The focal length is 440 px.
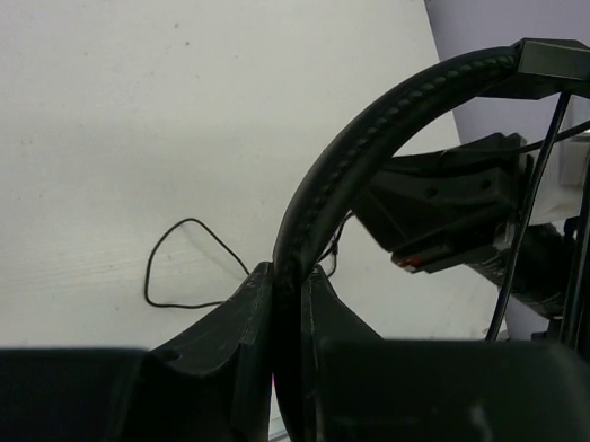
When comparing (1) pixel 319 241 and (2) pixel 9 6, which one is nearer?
(1) pixel 319 241

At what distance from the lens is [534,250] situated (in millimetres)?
275

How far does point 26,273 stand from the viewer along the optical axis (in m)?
0.427

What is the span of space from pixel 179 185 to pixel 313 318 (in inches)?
18.20

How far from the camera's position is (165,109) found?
1.782 ft

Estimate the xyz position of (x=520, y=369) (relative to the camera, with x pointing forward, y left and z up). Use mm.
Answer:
(33, -17, -11)

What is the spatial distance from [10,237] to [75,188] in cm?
7.7

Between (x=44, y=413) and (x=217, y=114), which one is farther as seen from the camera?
(x=217, y=114)

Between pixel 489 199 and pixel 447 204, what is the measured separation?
0.025m

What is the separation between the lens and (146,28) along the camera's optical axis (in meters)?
0.554

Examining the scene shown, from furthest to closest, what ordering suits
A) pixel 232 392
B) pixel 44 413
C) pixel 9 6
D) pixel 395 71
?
1. pixel 395 71
2. pixel 9 6
3. pixel 232 392
4. pixel 44 413

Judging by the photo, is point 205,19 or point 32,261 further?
point 205,19

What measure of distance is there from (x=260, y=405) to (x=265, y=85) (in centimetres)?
58.6

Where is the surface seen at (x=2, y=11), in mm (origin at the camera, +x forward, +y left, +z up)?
(472, 310, 222)

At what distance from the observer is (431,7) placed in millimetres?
928

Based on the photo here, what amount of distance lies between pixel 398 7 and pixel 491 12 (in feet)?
0.573

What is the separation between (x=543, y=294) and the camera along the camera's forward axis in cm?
29.3

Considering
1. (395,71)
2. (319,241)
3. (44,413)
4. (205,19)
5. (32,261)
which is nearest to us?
(44,413)

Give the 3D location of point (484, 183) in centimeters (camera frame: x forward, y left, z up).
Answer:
(24.7, -10.8, 2.1)

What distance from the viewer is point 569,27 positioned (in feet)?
2.343

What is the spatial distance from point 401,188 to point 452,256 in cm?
5.4

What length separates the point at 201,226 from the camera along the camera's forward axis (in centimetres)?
53.3

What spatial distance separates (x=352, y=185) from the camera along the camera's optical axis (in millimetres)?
120
